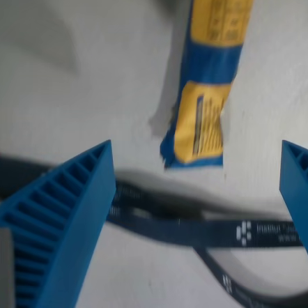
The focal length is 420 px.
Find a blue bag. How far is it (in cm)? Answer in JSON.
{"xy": [207, 78], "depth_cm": 22.7}
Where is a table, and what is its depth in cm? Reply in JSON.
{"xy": [65, 57], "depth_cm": 25.5}
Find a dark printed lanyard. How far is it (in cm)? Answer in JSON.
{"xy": [211, 231], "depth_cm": 28.6}
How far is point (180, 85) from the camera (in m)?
0.24
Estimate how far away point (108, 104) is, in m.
0.27
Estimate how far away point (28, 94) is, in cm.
26.3
